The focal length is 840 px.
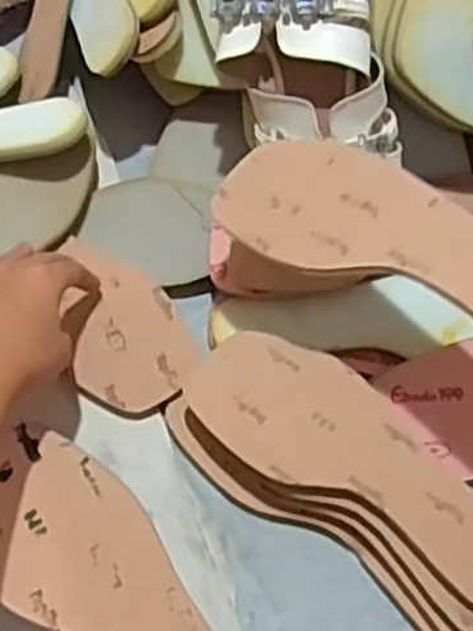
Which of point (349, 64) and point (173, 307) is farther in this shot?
point (173, 307)

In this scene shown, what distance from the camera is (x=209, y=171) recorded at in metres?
0.632

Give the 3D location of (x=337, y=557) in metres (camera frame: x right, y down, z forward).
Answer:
(0.066, 0.153, 0.559)

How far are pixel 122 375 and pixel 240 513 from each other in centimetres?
12.0

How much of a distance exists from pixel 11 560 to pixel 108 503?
0.060 meters

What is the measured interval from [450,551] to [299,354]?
14.7 centimetres

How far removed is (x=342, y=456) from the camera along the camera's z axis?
0.528m

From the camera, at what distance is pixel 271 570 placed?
1.825 ft

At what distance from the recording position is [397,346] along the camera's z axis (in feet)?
1.950

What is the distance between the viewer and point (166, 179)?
635 millimetres

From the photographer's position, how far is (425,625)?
53.5 centimetres

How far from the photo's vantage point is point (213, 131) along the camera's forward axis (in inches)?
25.36

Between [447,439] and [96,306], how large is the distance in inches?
10.09

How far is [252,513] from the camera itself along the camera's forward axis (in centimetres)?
56.8

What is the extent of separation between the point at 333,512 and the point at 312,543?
1.18 inches

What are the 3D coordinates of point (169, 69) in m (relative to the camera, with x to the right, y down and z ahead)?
(-0.051, -0.185, 0.616)

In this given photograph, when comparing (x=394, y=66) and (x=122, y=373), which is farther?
(x=122, y=373)

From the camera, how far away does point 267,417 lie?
21.25 inches

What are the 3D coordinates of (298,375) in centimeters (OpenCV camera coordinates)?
(4.0, 3.7, 54.5)

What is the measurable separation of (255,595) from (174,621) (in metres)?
0.074
